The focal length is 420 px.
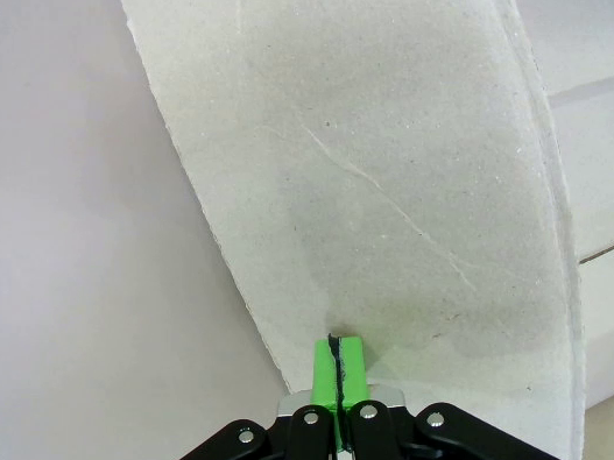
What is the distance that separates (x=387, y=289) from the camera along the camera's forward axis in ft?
0.433

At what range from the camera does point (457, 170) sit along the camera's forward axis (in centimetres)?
11.2

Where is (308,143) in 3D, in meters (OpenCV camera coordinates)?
(0.000, -0.026, 0.123)

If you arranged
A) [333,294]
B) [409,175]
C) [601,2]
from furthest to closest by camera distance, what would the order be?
[601,2], [333,294], [409,175]

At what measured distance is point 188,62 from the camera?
0.416ft

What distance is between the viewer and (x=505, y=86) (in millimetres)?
101

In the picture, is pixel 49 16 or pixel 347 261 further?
pixel 49 16

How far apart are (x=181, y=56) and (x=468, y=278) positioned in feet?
0.381

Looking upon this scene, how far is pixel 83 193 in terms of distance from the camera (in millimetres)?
203

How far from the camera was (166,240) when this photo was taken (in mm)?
209

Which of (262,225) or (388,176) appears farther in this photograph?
(262,225)

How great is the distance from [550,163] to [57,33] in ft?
0.750

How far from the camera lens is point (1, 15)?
17.3 centimetres

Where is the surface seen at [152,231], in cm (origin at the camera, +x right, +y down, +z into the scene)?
(-8.0, 0.0, 20.8)

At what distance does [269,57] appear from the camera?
0.116m

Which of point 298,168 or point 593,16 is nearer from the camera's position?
point 298,168

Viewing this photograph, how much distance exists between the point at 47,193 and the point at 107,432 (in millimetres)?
172

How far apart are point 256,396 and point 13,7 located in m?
0.271

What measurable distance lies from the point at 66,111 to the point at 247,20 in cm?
13.2

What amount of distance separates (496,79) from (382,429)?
0.095 m

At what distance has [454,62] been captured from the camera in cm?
10.2

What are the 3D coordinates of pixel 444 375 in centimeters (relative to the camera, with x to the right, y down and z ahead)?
(4.8, 5.1, 13.6)

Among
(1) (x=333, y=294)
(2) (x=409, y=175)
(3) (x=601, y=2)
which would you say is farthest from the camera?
(3) (x=601, y=2)
